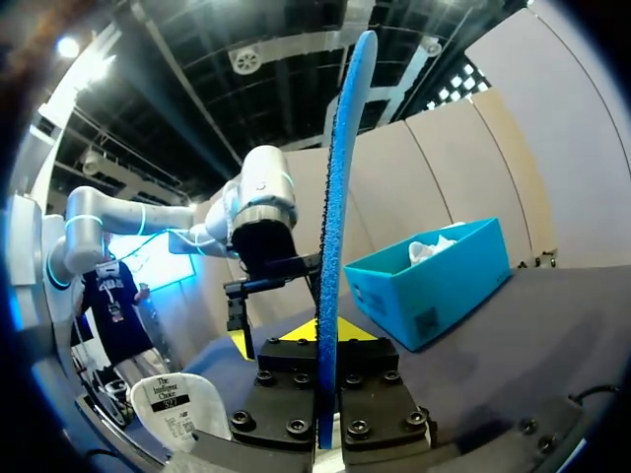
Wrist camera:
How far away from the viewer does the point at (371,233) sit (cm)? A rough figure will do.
186 centimeters.
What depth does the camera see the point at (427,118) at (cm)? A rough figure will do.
I'd estimate 162 centimeters.
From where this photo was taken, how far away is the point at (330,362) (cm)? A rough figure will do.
About 7 centimeters.
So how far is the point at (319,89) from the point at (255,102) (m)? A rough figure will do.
Straight line: 1.45 meters.
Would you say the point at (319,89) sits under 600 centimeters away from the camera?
yes
